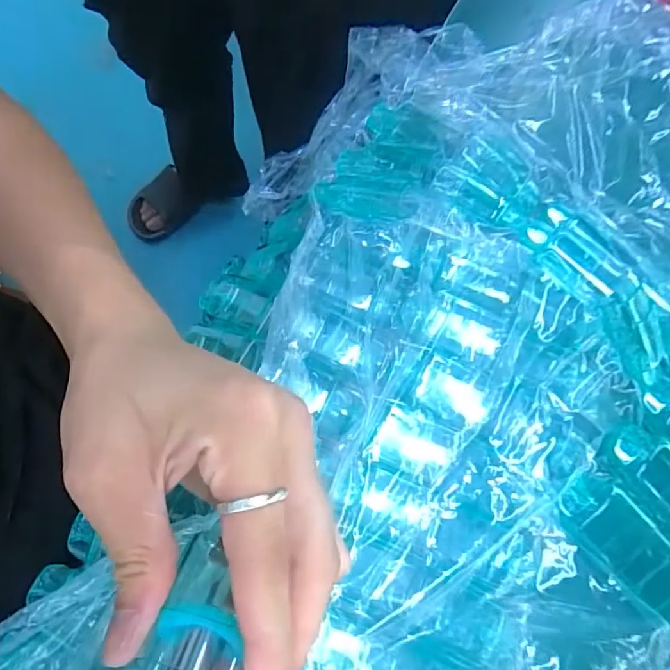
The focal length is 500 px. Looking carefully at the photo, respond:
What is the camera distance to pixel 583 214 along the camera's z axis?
1.171ft

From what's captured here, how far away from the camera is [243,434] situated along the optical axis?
14.2cm

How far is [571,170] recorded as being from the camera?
0.36 m

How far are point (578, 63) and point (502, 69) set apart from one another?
5.5cm

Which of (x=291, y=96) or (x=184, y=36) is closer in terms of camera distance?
(x=184, y=36)

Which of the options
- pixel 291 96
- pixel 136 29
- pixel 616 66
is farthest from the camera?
pixel 291 96

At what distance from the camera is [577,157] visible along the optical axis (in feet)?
1.20

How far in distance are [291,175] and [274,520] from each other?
34.2 cm

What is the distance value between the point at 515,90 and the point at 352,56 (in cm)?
11.1

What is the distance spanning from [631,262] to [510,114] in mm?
122

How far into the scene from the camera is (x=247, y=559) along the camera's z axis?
134mm

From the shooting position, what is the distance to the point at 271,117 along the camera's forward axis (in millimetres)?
685

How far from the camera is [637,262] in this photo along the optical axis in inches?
13.64

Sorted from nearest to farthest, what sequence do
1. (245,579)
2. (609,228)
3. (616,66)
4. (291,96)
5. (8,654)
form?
(245,579) → (8,654) → (609,228) → (616,66) → (291,96)

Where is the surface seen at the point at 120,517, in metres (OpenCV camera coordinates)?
(-0.069, 0.058, 0.144)

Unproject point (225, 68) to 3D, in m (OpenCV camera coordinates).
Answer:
(-0.140, -0.312, 0.606)

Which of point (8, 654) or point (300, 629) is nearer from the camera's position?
point (300, 629)

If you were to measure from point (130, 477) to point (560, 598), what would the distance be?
0.24m

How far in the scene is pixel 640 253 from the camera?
0.35m

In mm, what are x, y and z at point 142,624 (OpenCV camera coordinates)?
(-59, 87, 135)

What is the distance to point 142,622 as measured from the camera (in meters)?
0.14

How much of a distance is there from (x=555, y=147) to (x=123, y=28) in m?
0.47

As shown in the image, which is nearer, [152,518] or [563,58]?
[152,518]
